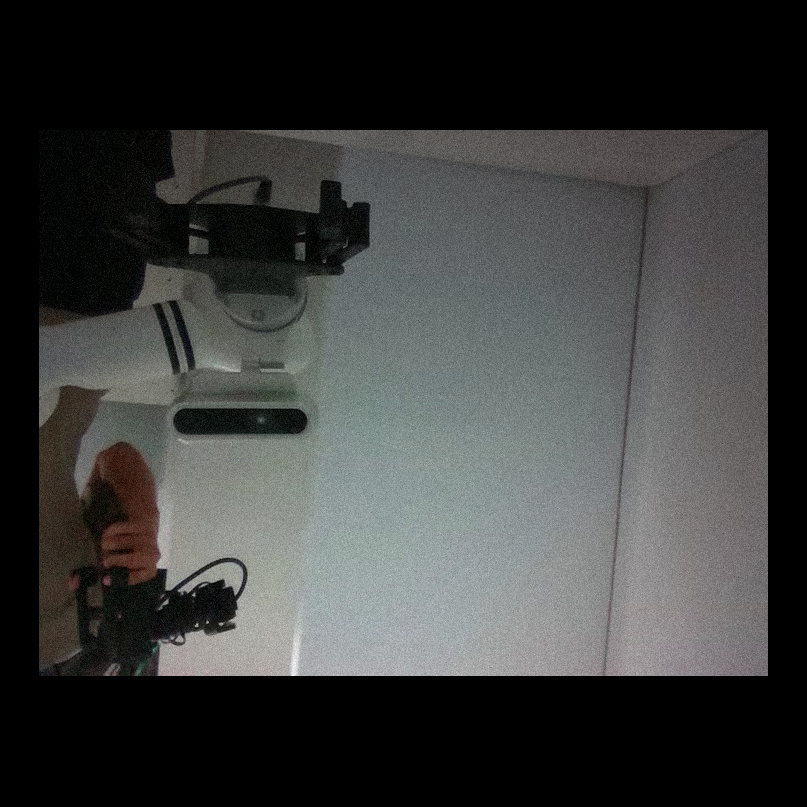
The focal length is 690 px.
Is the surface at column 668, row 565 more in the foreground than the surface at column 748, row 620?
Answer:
no
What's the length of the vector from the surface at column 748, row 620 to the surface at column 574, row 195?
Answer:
approx. 53.1 cm
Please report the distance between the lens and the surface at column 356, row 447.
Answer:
approx. 83.8 cm
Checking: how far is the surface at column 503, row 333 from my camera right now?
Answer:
approx. 86.9 cm
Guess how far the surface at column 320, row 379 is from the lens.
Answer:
approx. 84.1 cm
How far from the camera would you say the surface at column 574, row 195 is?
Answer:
approx. 88.2 cm
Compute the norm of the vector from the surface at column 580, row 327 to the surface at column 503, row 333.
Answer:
approx. 10.2 cm
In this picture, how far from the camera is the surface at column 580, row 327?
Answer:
approx. 88.4 cm
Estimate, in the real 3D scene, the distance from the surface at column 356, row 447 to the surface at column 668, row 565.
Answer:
approx. 37.6 cm
